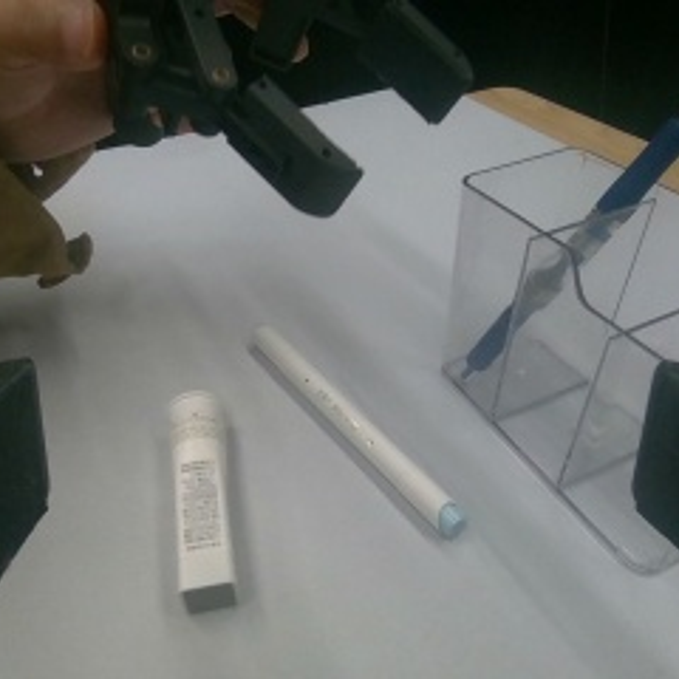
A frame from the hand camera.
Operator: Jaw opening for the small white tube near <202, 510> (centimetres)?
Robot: 2.0 cm
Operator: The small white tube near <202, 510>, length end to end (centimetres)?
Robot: 8.9 cm
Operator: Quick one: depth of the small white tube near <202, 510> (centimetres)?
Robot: 22.6 cm
